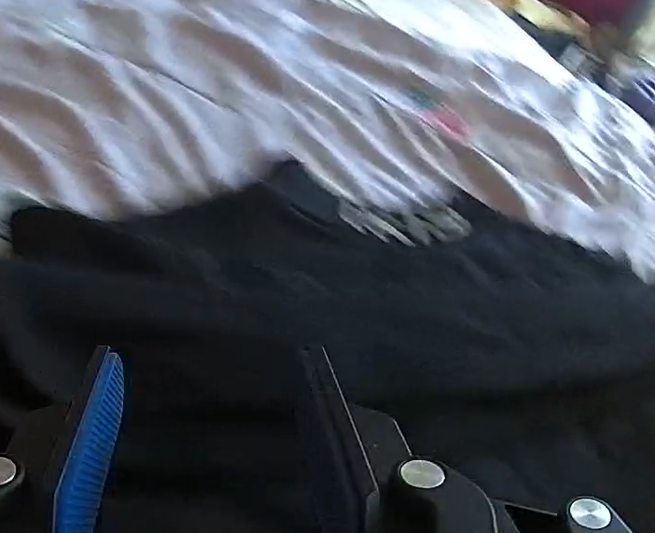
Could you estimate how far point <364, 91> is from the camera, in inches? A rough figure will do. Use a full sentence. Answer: Point <364, 91> appears at a camera distance of 18 in.
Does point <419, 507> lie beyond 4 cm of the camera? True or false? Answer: True.
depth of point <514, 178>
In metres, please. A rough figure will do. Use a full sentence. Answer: In this image, the depth of point <514, 178> is roughly 0.44 m.
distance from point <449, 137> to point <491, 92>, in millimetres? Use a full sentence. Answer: distance from point <449, 137> to point <491, 92> is roughly 177 mm
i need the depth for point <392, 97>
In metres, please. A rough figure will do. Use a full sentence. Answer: In this image, the depth of point <392, 97> is roughly 0.47 m.
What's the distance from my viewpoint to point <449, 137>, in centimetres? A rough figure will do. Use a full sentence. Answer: The z-distance from the camera to point <449, 137> is 45 cm.
